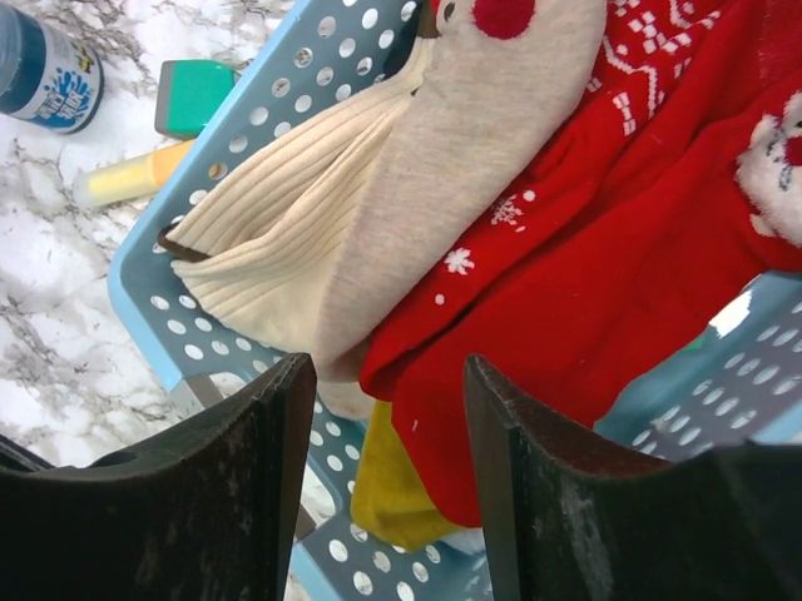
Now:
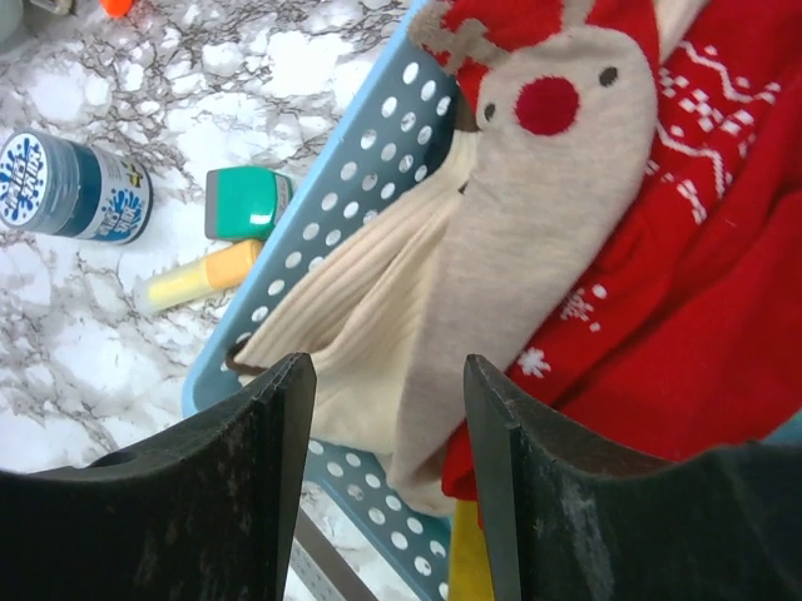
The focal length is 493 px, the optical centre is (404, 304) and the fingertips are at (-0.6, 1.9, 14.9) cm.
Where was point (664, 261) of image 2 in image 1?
[591, 168]
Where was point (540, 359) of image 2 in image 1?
[466, 258]
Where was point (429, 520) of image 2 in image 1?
[347, 424]
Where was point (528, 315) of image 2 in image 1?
[459, 212]
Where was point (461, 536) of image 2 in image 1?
[374, 435]
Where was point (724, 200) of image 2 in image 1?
[654, 117]
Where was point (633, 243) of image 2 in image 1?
[565, 149]
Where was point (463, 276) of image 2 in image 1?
[402, 172]
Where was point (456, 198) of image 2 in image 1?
[407, 100]
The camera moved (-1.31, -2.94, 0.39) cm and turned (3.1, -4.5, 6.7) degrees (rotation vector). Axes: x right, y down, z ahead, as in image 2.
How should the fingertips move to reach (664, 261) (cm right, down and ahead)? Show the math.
Same point in image 1: (591, 168)
Lens distortion: small
With the camera's turn undone = (591, 168) rotated by (-3.1, 4.5, -6.7) degrees = (617, 169)
Parallax in y = 169 − 261 = -92 px
Pixels from centre = 169 − 304 = -135 px
Depth = (focal length × move down − pixels from centre × move ahead) ÷ parallax = (493 × (-2.94) − (-135) × 0.39) ÷ (-92) = (-1449.42 − (-52.65)) ÷ (-92) = -1396.77 ÷ (-92) = 15.2 cm
Right of the camera = (x − centre x) × depth ÷ focal length = (664 − 404) × 15.2 ÷ 493 = 8.0 cm
Down from the camera = (y − centre y) × depth ÷ focal length = (261 − 304) × 15.2 ÷ 493 = -1.3 cm
From the fingertips = (right, down, depth) − fingertips = (8.0, -1.3, 15.2) − (-0.6, 1.9, 14.9) = (8.6, -3.2, 0.3) cm
Would closing now pinch that exact spot? no
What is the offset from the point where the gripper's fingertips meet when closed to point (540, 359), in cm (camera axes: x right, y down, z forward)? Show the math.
Same point in image 1: (466, 258)
Lens distortion: small
With the camera's turn undone = (466, 258) rotated by (-3.1, 4.5, -6.7) degrees = (501, 275)
Parallax in y = 275 − 359 = -84 px
Pixels from centre = 275 − 304 = -29 px
Depth = (focal length × move down − pixels from centre × move ahead) ÷ parallax = (493 × (-2.94) − (-29) × 0.39) ÷ (-84) = (-1449.42 − (-11.31)) ÷ (-84) = -1438.11 ÷ (-84) = 17.1 cm
Right of the camera = (x − centre x) × depth ÷ focal length = (540 − 404) × 17.1 ÷ 493 = 4.7 cm
Down from the camera = (y − centre y) × depth ÷ focal length = (359 − 304) × 17.1 ÷ 493 = 1.9 cm
From the fingertips = (right, down, depth) − fingertips = (4.7, 1.9, 17.1) − (-0.6, 1.9, 14.9) = (5.3, 0.0, 2.2) cm
Would closing now pinch that exact spot? no
